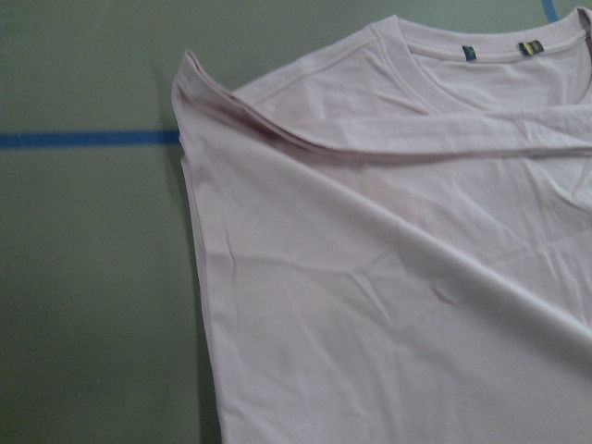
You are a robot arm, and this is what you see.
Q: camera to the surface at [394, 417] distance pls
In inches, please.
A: 9.0 in
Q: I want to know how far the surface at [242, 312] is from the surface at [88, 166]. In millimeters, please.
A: 120 mm
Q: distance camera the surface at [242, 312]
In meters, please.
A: 0.232 m
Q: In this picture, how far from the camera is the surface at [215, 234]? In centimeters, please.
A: 24.1 cm
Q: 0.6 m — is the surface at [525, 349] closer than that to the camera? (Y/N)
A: Y
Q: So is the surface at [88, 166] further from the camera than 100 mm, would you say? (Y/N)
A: Y
